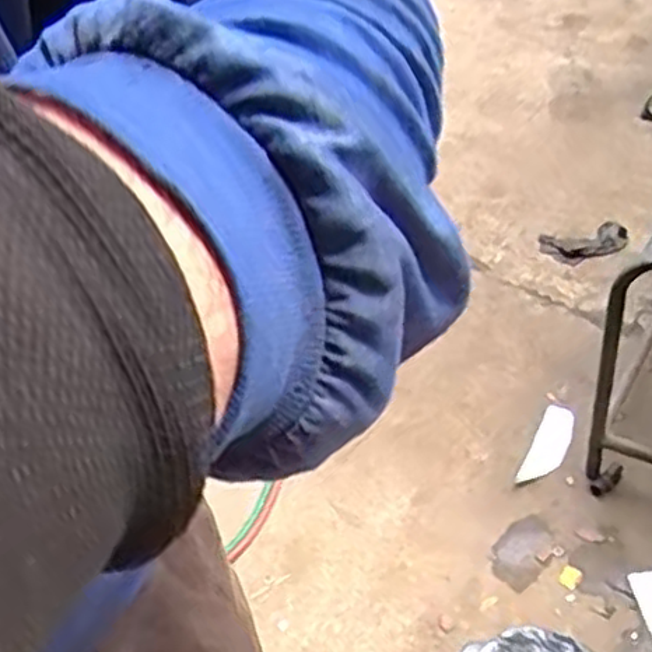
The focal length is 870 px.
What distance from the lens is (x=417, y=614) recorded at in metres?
1.367

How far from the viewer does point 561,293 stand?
193.3cm

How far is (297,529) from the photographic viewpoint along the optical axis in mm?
1559

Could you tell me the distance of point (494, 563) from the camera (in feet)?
4.695

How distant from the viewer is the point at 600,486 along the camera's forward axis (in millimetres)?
1520

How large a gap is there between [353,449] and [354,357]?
1.514m

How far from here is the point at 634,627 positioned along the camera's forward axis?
4.283ft

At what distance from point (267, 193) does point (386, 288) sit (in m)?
0.030

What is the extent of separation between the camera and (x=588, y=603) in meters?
1.353

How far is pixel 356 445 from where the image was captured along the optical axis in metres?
1.677

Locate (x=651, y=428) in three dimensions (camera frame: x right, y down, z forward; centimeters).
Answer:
(66.1, 20.7, 170.7)

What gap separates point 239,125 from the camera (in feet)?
0.580

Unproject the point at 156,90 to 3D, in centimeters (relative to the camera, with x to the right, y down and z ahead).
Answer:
(-3.3, -4.5, 18.1)

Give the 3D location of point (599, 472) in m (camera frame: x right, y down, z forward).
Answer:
(0.496, 0.264, 1.522)
